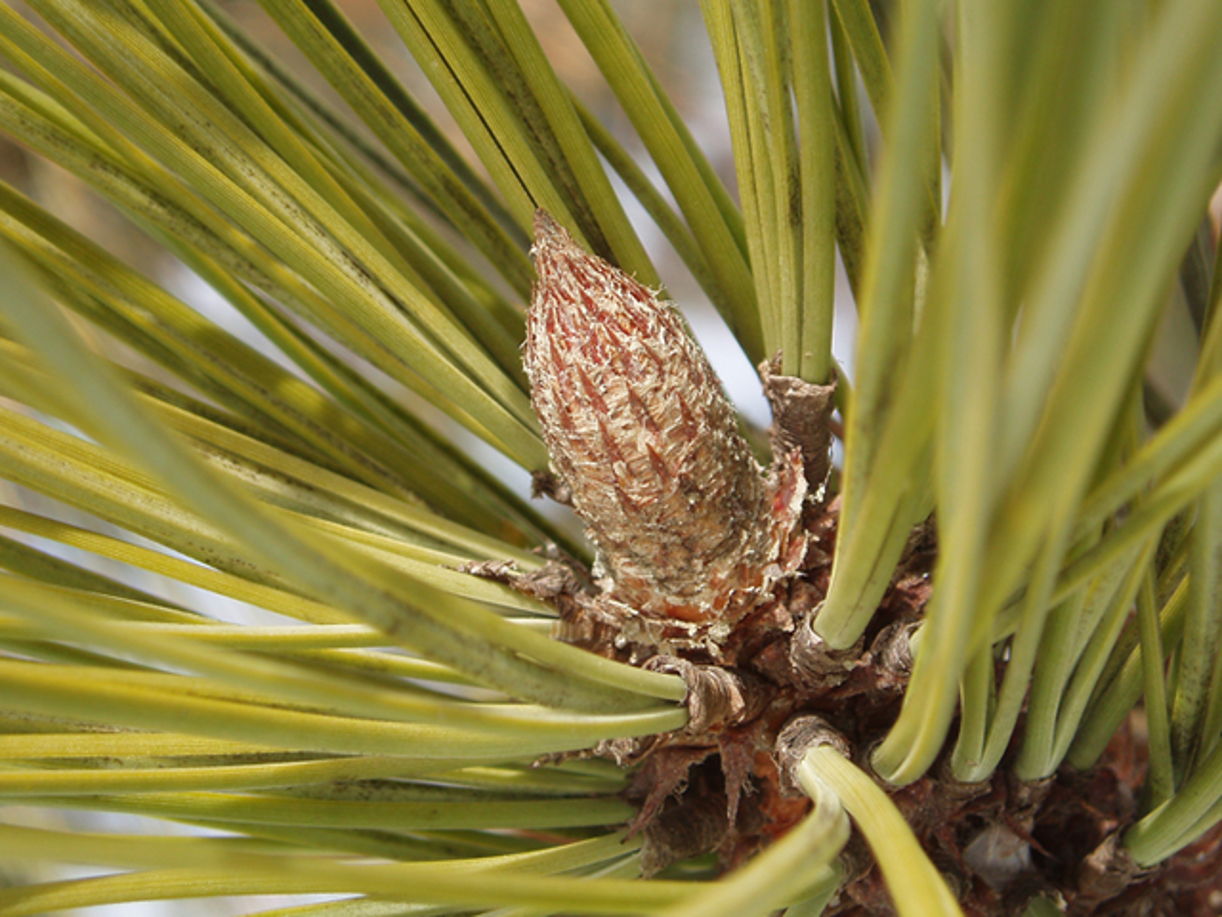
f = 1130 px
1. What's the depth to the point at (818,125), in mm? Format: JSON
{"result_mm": 49}
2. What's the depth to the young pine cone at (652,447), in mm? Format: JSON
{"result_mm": 55}
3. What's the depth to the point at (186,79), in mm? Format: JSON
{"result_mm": 54}
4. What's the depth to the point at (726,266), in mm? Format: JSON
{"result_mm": 62}
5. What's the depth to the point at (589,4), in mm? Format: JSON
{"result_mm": 55}
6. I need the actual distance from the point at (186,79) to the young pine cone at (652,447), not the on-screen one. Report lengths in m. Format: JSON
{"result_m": 0.028}
